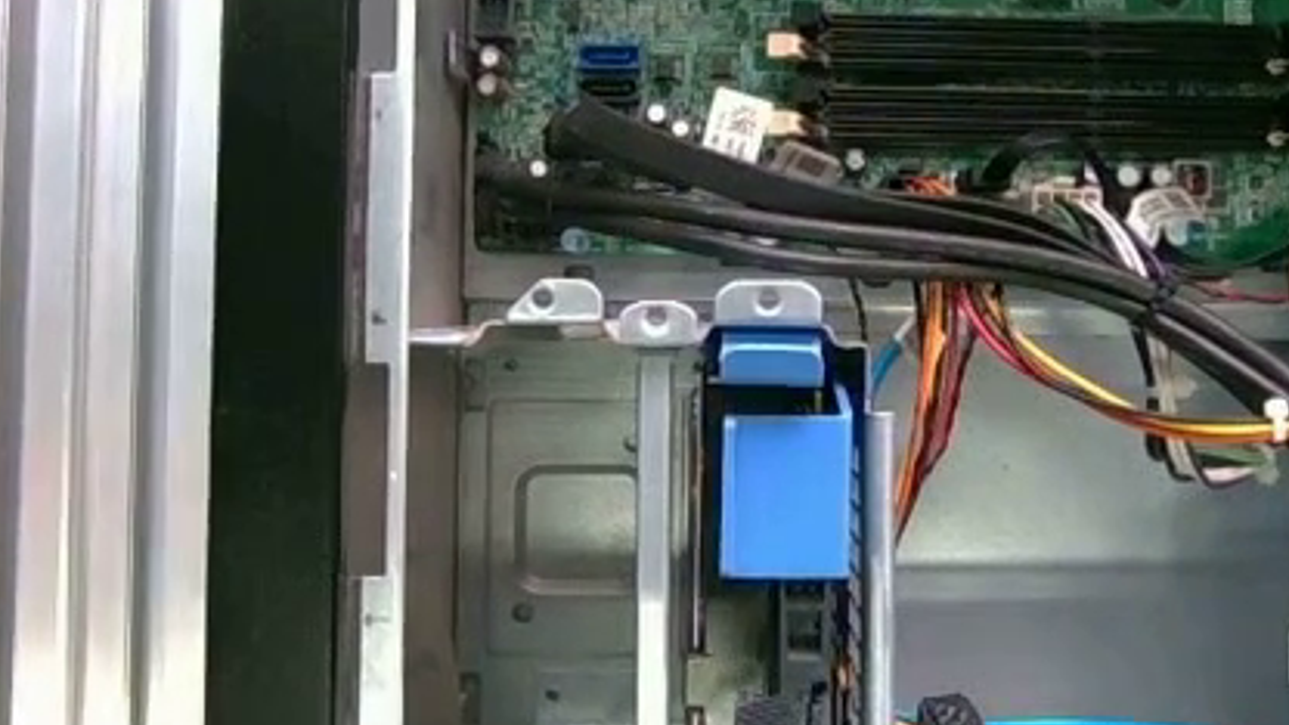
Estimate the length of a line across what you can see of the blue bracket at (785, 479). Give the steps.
True size ≈ 4.0 cm
Edge pixels: (785, 333), (785, 580)
Size in the image = 580 - 333 = 247 px
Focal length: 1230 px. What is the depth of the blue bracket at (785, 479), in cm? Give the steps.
Distance from the camera = focal length * true size / size in the image = 1230 * 4.0 / 247 = 19.9 cm
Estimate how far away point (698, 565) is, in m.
0.203
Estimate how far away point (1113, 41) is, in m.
0.346
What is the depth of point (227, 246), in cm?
17.9
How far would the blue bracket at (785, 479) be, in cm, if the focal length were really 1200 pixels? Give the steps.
Distance from the camera = focal length * true size / size in the image = 1200 * 4.0 / 247 = 19.4 cm
